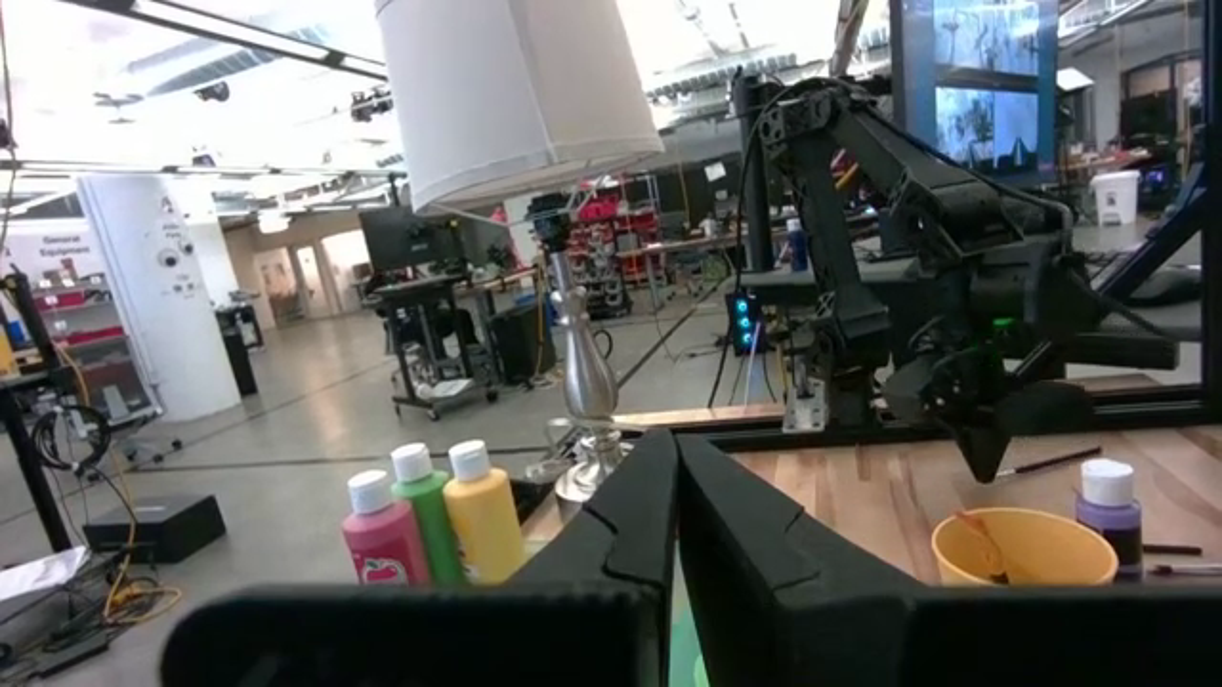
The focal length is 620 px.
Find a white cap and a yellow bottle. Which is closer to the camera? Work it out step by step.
White cap: pixel (1104, 474), depth: about 31.9 cm
Yellow bottle: pixel (478, 493), depth: about 45.2 cm
Comparison: 31.9 < 45.2
Closer to the camera: white cap
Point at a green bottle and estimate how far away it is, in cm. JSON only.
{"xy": [422, 479], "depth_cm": 45.5}
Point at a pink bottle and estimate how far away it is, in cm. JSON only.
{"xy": [379, 525], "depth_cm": 42.0}
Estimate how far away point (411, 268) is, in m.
3.588
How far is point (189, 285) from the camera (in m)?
4.173
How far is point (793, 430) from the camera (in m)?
0.613
